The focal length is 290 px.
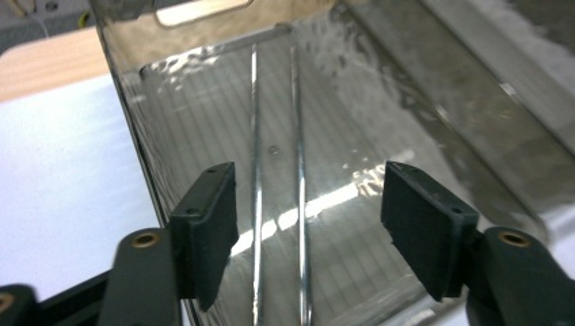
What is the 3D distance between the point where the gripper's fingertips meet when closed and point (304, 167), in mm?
108

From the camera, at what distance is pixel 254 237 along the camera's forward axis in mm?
196

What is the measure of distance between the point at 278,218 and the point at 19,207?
0.18 metres

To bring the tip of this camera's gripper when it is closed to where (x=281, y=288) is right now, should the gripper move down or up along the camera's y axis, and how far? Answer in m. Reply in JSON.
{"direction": "down", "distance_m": 0.072}

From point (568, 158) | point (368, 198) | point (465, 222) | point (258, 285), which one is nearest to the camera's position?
point (465, 222)

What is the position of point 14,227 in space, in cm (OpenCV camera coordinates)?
(-18.1, 4.3, 19.4)

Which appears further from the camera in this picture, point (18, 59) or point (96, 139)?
point (18, 59)

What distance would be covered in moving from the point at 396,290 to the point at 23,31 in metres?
1.66

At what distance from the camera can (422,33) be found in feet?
0.96

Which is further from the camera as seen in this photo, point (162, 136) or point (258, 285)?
point (162, 136)

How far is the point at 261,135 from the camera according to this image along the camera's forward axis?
9.12 inches

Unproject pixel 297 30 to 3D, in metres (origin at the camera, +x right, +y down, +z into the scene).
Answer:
(0.011, -0.128, 0.283)

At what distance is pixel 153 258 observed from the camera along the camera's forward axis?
0.194 feet

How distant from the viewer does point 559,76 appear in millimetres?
267

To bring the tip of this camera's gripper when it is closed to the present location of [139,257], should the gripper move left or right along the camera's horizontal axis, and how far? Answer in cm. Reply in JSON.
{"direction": "left", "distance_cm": 4.1}

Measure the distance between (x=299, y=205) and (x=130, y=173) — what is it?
4.96 inches

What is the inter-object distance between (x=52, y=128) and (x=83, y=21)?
135.3 centimetres

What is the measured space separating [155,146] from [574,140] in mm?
339

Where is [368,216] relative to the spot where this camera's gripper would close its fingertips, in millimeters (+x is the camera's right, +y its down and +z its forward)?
(47, 31, 94)

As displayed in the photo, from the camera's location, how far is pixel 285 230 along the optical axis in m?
0.20

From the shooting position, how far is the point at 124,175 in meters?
0.21

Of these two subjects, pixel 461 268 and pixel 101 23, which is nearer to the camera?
pixel 461 268

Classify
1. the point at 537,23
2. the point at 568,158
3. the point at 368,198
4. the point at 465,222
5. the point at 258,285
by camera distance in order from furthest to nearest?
the point at 537,23
the point at 568,158
the point at 368,198
the point at 258,285
the point at 465,222

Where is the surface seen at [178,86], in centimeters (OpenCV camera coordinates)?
(-9.2, -6.5, 25.0)

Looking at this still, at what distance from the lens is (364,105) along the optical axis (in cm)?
24.9

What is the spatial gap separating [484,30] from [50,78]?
1.405 feet

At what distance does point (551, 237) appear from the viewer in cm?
20.7
